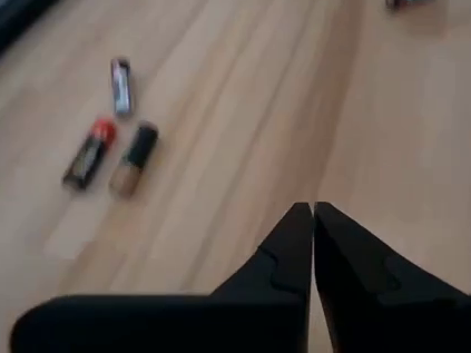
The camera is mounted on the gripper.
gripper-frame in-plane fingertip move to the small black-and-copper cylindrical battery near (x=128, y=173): Left 10 cm, then down 3 cm.
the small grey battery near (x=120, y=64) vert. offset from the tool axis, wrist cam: Up 3 cm.
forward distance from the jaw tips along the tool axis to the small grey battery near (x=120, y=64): 17 cm.
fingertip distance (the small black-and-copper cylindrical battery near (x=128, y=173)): 14 cm.
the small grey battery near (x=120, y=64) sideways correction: Left 12 cm.
